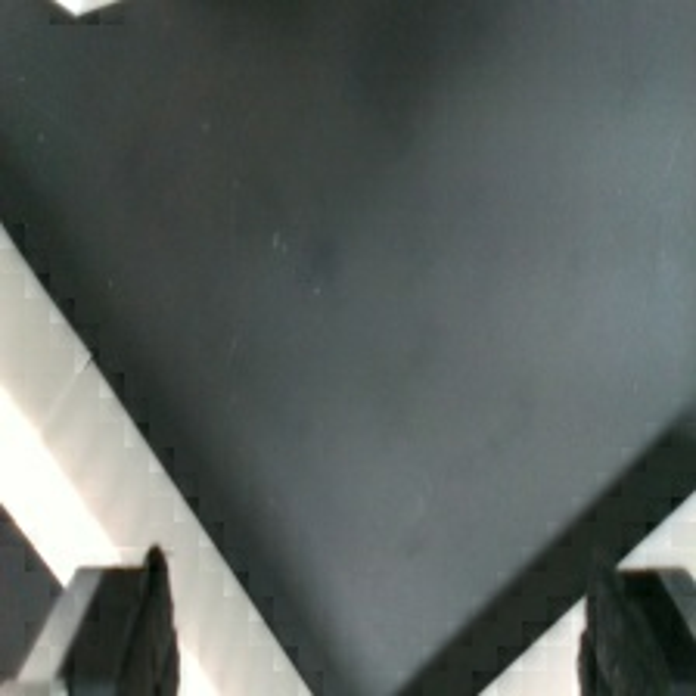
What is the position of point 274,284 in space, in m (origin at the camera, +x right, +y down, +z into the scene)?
(-0.025, -0.011, 0.160)

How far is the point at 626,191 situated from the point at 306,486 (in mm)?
116

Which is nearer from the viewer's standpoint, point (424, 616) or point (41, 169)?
point (41, 169)

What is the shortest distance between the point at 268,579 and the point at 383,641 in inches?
1.85

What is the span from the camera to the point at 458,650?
19.1 centimetres

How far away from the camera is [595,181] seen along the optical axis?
0.143m

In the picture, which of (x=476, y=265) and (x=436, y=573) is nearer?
(x=476, y=265)

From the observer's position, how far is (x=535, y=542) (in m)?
0.176

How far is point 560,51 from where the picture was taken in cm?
13.5

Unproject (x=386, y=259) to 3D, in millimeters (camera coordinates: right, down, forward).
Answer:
(11, -15, 155)

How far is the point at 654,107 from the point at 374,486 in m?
0.108

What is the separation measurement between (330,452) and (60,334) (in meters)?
0.092

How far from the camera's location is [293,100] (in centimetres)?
14.5

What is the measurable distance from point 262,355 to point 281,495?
0.032 meters

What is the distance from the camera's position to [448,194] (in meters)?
0.148

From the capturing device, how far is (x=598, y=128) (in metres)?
0.140

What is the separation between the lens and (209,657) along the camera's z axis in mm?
172

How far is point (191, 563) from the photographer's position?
0.175 meters

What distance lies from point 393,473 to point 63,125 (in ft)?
0.406

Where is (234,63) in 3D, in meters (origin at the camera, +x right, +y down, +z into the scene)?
(-0.035, -0.046, 0.144)
